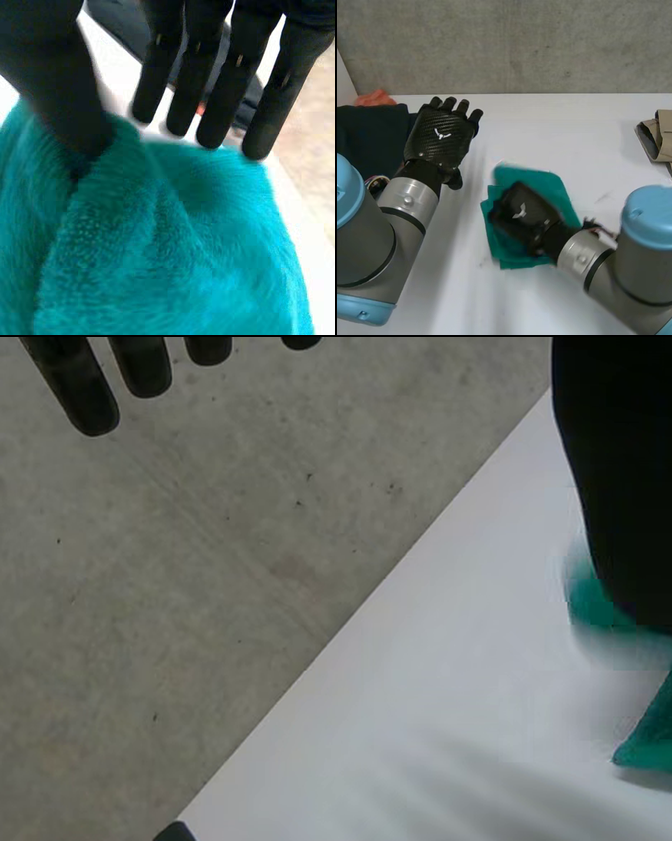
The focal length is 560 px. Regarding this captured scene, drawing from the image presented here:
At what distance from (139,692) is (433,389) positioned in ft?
1.843

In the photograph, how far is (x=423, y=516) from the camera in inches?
30.76

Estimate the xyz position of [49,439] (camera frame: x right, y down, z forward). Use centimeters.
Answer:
(-32.2, -16.8, 61.1)

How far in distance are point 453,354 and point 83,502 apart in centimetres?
54.4

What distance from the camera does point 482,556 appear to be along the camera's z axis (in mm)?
573

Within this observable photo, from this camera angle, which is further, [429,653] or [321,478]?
[321,478]

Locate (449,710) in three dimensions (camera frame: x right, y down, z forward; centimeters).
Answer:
(8.2, 8.8, 41.4)

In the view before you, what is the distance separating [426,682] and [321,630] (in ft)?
0.906

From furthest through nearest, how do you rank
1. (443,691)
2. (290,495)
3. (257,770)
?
1. (290,495)
2. (257,770)
3. (443,691)

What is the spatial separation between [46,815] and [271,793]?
276mm

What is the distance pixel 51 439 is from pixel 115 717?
323 mm

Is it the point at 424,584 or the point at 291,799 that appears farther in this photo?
the point at 424,584

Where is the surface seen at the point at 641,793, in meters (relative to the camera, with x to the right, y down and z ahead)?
(0.140, 0.093, 0.265)

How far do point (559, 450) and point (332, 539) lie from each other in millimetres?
290

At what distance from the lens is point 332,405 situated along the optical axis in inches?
28.86

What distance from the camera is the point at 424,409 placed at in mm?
783

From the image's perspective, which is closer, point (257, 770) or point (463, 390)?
point (257, 770)

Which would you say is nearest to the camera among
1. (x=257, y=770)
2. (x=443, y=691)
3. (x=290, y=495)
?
(x=443, y=691)

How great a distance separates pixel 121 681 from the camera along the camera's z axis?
0.640m

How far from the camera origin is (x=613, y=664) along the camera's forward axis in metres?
0.332

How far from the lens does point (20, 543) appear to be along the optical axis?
0.601 meters

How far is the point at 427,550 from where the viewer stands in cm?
71.0

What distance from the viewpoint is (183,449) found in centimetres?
66.4
